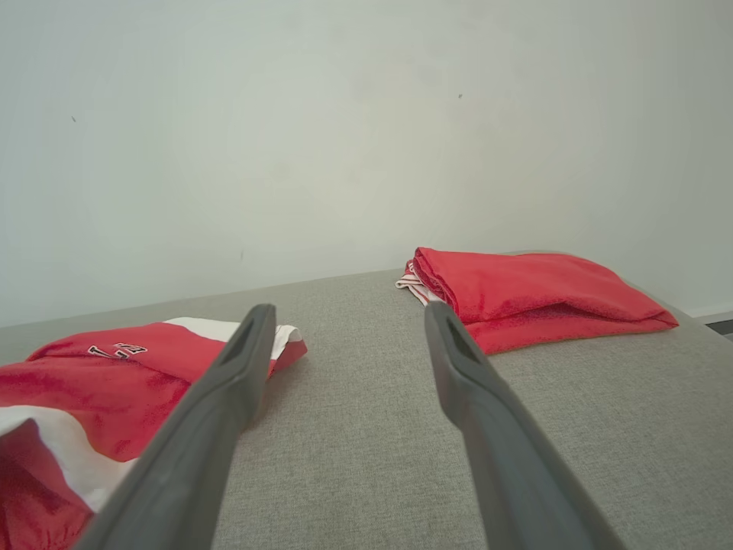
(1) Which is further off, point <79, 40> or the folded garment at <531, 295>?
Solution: Point <79, 40>
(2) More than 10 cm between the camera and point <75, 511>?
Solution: Yes
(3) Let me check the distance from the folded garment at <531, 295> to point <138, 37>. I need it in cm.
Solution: 59.8 cm
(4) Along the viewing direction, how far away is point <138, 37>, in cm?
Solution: 51.3 cm
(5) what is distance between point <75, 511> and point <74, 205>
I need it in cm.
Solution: 56.3 cm
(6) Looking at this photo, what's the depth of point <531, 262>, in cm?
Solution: 38.2 cm
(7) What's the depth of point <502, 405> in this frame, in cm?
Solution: 7.3 cm
